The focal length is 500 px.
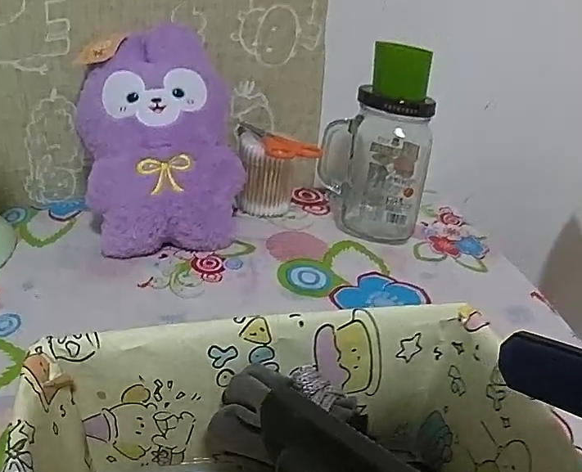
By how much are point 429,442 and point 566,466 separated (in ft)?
0.30

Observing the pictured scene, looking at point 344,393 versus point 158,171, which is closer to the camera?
point 344,393

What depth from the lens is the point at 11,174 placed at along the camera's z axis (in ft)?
1.59

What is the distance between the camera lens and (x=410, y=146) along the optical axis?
17.53 inches

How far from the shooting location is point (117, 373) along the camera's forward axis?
0.18m

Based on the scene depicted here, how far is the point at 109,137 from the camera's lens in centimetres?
40.5

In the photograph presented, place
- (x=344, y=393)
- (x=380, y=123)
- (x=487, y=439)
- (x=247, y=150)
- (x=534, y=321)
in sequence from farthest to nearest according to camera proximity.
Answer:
(x=247, y=150) → (x=380, y=123) → (x=534, y=321) → (x=344, y=393) → (x=487, y=439)

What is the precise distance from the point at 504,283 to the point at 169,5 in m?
0.42

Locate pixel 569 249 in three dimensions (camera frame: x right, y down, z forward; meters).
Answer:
(0.488, -0.002, 0.788)

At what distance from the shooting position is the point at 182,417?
19.7cm

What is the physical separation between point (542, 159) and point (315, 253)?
44.5cm

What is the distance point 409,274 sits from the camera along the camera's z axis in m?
0.44

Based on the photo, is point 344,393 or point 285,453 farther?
point 344,393

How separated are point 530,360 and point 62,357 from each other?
164mm

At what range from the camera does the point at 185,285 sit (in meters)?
0.39

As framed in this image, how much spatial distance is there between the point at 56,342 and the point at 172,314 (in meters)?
0.18

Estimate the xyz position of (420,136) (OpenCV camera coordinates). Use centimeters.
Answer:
(11.8, -9.4, 44.5)

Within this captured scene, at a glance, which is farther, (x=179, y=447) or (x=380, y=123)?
(x=380, y=123)

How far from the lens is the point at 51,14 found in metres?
0.43

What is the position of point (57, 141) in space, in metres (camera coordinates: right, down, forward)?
(-0.239, -0.109, 0.488)

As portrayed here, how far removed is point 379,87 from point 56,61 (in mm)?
309

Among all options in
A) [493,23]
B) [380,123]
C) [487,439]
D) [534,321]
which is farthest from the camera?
[493,23]

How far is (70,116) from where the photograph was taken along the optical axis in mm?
480
